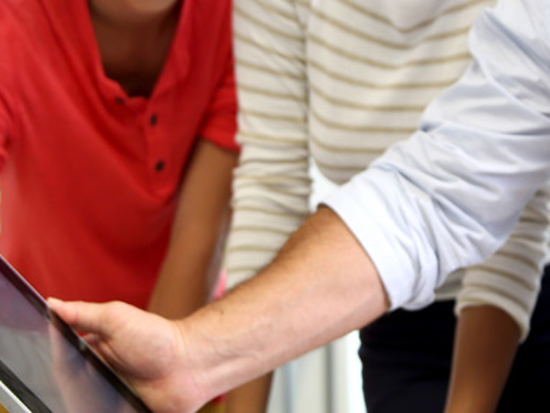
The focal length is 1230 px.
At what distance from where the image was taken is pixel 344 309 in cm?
128

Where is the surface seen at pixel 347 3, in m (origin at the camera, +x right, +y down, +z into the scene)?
(0.10, -0.28, 1.72)

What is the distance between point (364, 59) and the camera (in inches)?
67.2

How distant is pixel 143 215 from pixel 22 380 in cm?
102

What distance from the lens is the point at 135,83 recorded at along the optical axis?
1974 millimetres

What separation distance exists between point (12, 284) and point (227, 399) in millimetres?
679

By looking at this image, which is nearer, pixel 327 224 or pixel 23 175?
pixel 327 224

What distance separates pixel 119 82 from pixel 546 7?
2.66 feet

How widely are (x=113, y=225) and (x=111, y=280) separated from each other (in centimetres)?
9

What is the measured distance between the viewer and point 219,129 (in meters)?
1.88

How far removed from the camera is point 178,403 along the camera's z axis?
123 cm

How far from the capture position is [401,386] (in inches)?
68.6

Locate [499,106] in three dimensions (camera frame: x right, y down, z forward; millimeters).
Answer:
(255, -113, 1379)

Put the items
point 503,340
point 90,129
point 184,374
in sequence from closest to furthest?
point 184,374, point 503,340, point 90,129

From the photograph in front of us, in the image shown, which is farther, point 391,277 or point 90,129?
point 90,129

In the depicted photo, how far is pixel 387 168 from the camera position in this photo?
136 centimetres

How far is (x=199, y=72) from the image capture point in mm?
1915

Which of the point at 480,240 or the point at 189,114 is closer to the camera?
the point at 480,240

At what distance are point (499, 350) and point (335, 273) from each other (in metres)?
0.37

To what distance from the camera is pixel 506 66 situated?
139cm

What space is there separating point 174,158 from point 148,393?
0.74 m

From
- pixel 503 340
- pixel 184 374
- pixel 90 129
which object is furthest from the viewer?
pixel 90 129

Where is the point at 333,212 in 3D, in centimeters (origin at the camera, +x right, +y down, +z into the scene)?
(6, 1, 131)
